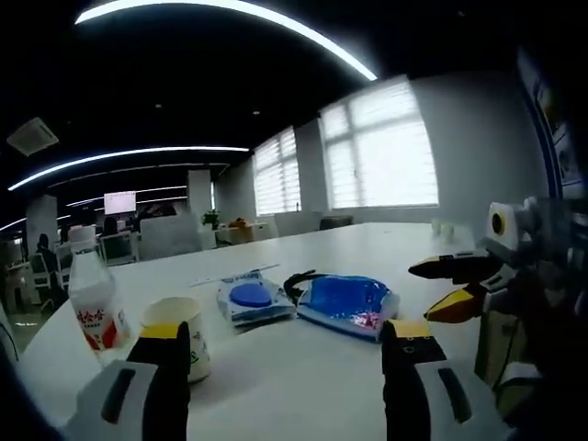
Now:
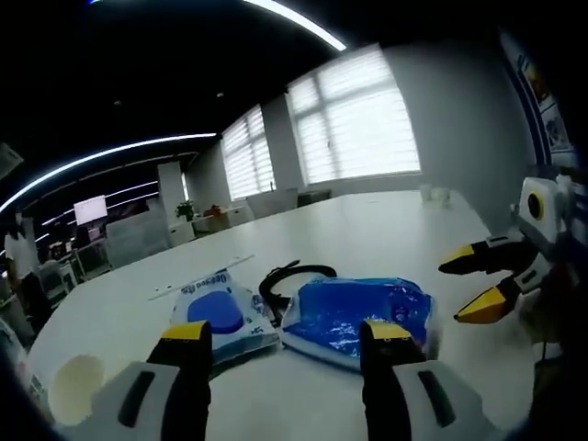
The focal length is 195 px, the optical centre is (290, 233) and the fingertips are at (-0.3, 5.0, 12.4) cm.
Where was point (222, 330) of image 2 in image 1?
[257, 304]
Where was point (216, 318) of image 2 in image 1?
[252, 298]
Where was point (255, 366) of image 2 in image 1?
[278, 326]
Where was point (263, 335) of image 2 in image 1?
[286, 306]
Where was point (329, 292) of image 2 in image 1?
[330, 283]
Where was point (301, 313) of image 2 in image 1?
[312, 296]
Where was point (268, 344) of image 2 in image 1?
[289, 312]
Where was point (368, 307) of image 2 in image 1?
[353, 293]
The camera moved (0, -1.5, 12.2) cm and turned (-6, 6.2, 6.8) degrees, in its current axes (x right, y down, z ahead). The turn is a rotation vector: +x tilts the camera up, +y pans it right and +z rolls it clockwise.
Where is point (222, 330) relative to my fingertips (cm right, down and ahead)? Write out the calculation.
Same point in image 1: (257, 304)
Lens distortion: too large to triangulate
Estimated depth ≈ 19.4 cm
Right of the camera ≈ -7.8 cm
Down from the camera ≈ 11.1 cm
From the fingertips = (right, down, depth) - fingertips = (-7.8, 11.1, 19.4) - (-0.3, 5.0, 12.4) = (-7.5, 6.1, 7.0) cm
Would the fingertips close on that exact spot? no
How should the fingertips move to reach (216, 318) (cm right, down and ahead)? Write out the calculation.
Same point in image 1: (252, 298)
Lens distortion: too large to triangulate
Estimated depth ≈ 21.5 cm
Right of the camera ≈ -9.3 cm
Down from the camera ≈ 10.6 cm
From the fingertips = (right, down, depth) - fingertips = (-9.3, 10.6, 21.5) - (-0.3, 5.0, 12.4) = (-9.0, 5.6, 9.1) cm
Would the fingertips close on that exact spot? no
